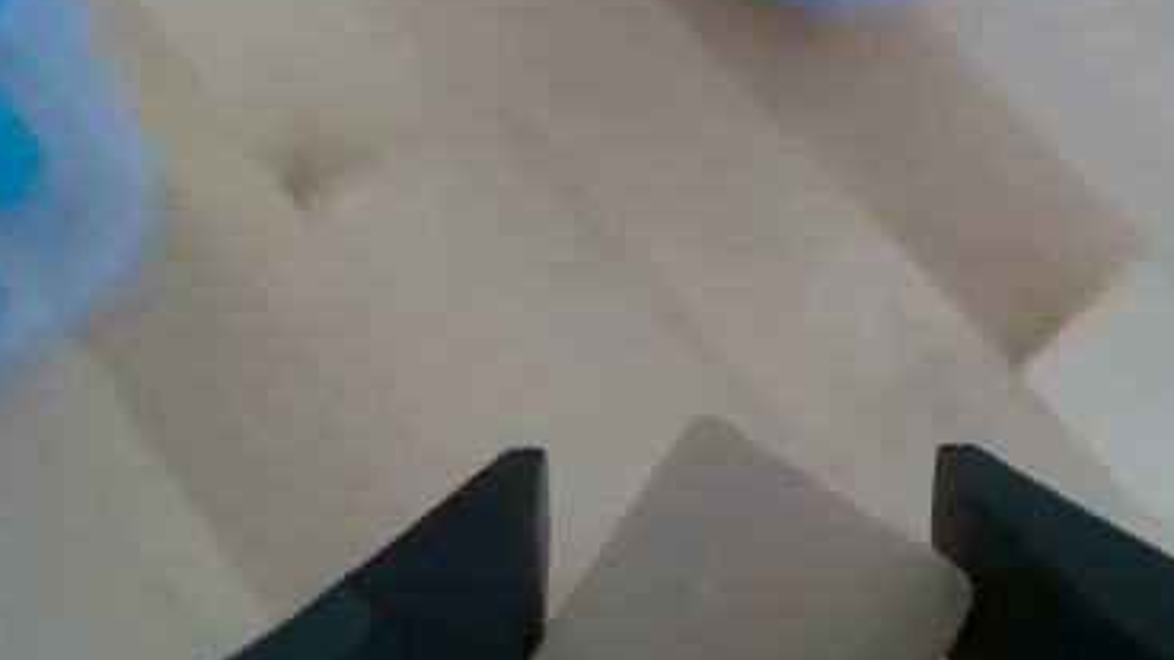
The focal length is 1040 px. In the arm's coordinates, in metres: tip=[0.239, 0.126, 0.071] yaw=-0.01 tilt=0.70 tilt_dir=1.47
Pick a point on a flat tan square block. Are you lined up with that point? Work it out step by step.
Flat tan square block: at (748, 645)
Going straight down, the gripper lands at: (748, 498)
Offset right in the image ≈ -0.003 m
Offset up in the image ≈ -0.016 m
Image right, in the arm's axes = (cos(yaw), sin(yaw)) = (cos(-0.01), sin(-0.01)) = (1.000, -0.010)
Image up, in the arm's axes = (-sin(yaw), cos(yaw)) = (0.010, 1.000)
Move = offset right · image right + offset up · image up = -0.003 · (1.000, -0.010) + (-0.016) · (0.010, 1.000) = (-0.003, -0.016) m
Goal = tip + move = (0.239, 0.126) + (-0.003, -0.016) = (0.236, 0.110) m
Distance to move = √((-0.003)² + (-0.016)²) = 0.016 m
Lined up (within 0.02 m)? 0.016 < 0.02, so yes
